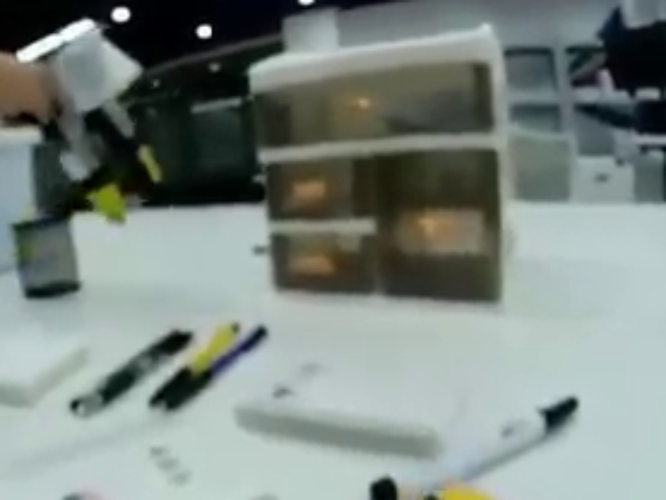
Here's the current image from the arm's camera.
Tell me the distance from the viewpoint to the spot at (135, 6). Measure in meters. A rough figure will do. 4.6
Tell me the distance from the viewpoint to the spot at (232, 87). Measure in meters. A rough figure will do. 5.4
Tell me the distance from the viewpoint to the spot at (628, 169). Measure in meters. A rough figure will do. 2.4
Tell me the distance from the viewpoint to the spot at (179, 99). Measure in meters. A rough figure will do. 5.2
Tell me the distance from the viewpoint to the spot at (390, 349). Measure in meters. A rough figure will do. 0.4
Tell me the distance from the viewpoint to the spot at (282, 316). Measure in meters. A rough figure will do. 0.5
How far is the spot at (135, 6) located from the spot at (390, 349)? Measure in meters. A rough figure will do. 5.4
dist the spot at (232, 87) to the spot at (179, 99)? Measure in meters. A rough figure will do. 0.6
